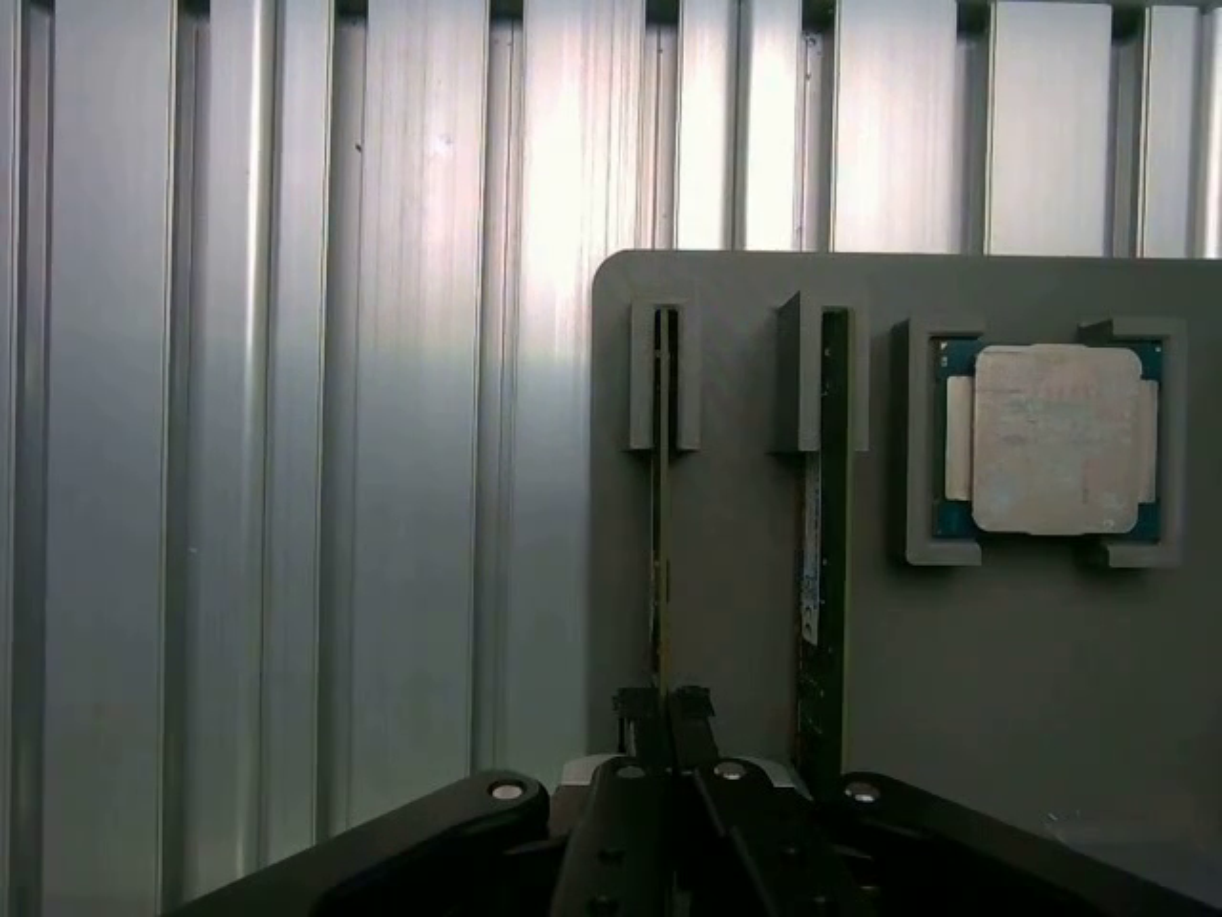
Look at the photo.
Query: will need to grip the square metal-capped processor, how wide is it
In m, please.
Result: 0.037m
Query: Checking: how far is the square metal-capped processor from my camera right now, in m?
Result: 0.170m
